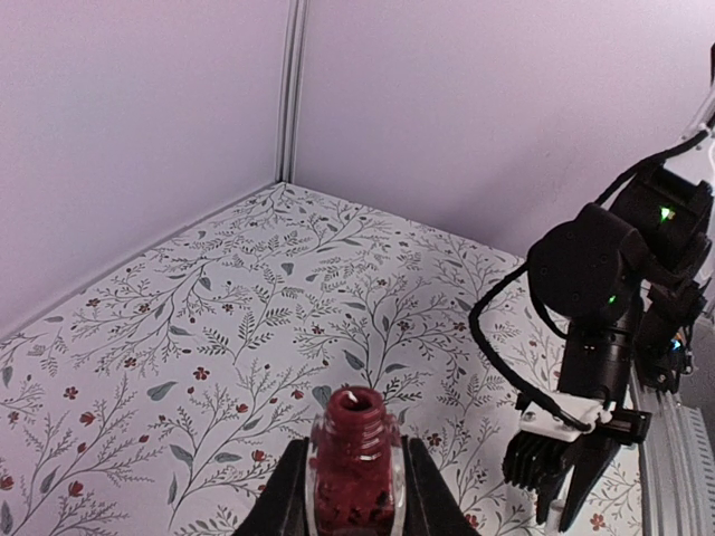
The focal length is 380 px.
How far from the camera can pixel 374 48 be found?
0.653 m

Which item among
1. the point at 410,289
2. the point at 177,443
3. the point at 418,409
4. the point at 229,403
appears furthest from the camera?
the point at 410,289

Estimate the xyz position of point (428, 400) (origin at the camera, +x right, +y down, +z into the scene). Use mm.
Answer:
(75, 140, 366)

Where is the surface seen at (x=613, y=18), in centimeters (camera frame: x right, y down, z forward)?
(43.6, -41.1, 44.4)

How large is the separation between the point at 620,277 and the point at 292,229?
523 millimetres

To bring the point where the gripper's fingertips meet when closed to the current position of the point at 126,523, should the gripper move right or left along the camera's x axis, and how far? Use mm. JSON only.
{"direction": "left", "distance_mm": 175}

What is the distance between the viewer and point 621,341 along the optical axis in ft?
0.723

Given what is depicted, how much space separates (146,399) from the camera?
312 mm

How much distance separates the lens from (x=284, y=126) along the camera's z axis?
79.1cm

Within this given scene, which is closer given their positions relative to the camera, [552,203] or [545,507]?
[545,507]

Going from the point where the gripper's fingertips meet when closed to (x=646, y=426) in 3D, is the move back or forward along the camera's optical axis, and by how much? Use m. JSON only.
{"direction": "forward", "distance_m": 0.092}

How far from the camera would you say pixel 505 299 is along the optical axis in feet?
1.756

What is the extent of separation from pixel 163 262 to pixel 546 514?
541 mm

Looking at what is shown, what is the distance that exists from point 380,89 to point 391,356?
0.519 metres

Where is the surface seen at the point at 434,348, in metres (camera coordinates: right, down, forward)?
(0.093, 0.101, 0.432)

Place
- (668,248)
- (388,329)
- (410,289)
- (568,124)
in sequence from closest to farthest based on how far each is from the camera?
(668,248) → (388,329) → (410,289) → (568,124)

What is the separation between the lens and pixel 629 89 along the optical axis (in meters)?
0.487

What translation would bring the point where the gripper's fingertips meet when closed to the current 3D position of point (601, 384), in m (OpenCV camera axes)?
(0.170, 0.032, 0.122)

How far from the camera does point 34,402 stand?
0.268 metres

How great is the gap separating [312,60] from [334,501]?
807mm

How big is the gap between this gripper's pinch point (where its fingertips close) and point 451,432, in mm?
280

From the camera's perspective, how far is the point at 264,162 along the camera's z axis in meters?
0.785

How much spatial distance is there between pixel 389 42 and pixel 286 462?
732 millimetres

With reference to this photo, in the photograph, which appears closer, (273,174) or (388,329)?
(388,329)

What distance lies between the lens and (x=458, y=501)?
0.270 meters

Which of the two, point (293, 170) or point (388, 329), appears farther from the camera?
point (293, 170)

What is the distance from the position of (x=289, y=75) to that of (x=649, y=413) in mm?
809
